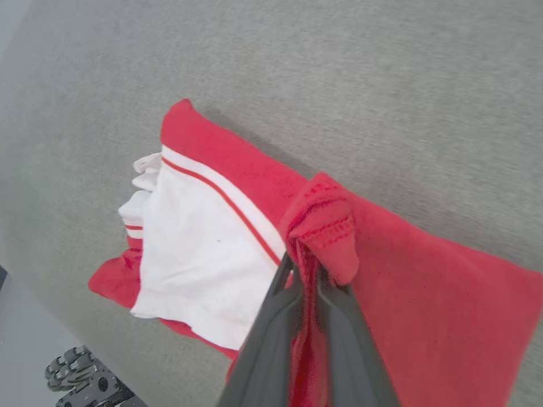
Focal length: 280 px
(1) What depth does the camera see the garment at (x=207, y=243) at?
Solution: 7.6 in
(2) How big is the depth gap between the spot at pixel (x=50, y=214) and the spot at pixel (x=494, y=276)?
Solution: 7.5 in
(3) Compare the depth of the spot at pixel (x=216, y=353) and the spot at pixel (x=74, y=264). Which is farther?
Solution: the spot at pixel (x=74, y=264)
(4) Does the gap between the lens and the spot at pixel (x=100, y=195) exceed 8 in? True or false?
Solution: true
